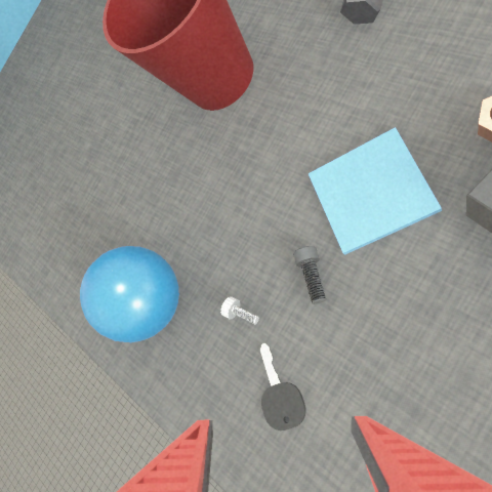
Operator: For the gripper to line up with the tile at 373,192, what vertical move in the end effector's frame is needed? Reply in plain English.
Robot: The up/down offset of the tile at 373,192 from the tool axis, in the tool frame, is 5 centimeters up.
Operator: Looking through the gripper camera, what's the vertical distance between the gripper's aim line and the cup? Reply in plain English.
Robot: The TCP, moving up or down in the tool frame to center on the cup, needs to go 14 centimeters up.
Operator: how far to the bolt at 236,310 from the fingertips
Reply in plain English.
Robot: The Euclidean distance from the gripper fingertips to the bolt at 236,310 is 18 centimeters.
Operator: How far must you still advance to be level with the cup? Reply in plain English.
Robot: Along where the gripper points, the separation between its tips and the cup is 20 centimeters.
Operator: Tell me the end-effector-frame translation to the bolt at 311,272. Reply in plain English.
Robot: Reaching the bolt at 311,272 means the fingers travel 4 centimeters to the right, 0 centimeters up and 17 centimeters forward.
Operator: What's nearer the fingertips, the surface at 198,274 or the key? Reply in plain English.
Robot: Checking the surface at 198,274 against the key, the one nearer my gripper is the key.
